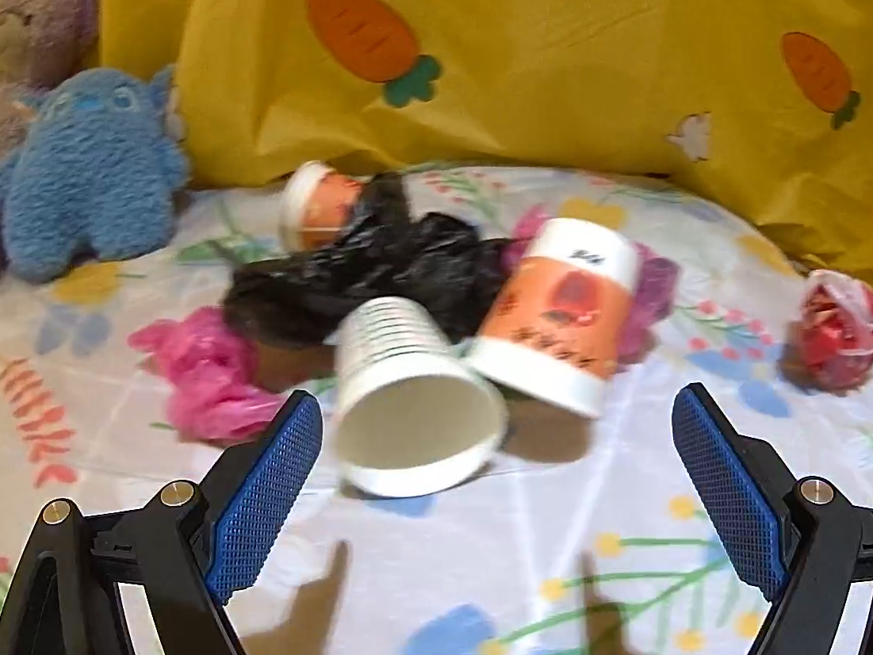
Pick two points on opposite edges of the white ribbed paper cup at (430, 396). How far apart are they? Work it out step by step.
Real size ≈ 6.4 cm
Edge pixels: (337, 396), (502, 396)
Apparent size = 502 − 337 = 165 px
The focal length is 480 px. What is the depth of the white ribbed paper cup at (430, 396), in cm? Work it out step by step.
Depth = focal length × real size / apparent size = 480 × 6.4 / 165 = 18.6 cm
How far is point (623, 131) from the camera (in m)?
0.464
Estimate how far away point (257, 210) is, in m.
0.391
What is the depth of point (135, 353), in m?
0.232
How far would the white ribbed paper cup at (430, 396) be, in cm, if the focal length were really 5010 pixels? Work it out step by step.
Depth = focal length × real size / apparent size = 5010 × 6.4 / 165 = 194.3 cm
